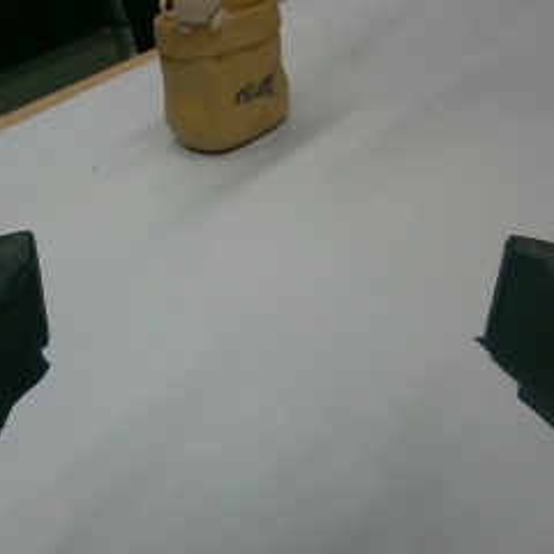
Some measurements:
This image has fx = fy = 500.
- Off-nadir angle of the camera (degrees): 49
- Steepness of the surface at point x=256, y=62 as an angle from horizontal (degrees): 88
